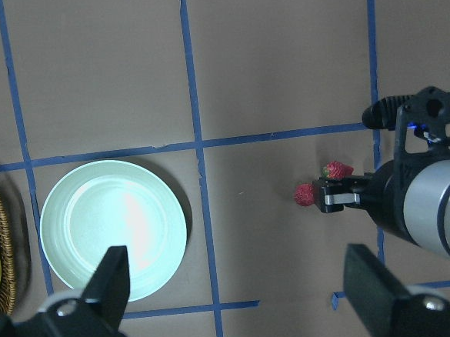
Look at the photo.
> Relative to the plate at (107, 203), is the camera's pointing error a leftward one?
No
> To extend this photo's scene beyond the bumpy strawberry at (336, 170), continuing away from the gripper, should I add canvas on the left or right edge?
Right
